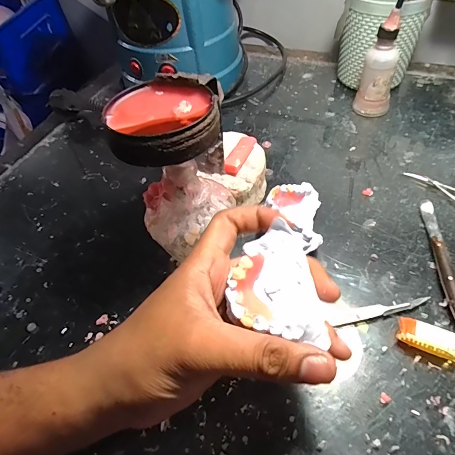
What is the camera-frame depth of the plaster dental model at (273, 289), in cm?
18.9
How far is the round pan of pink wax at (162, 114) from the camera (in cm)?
22.7
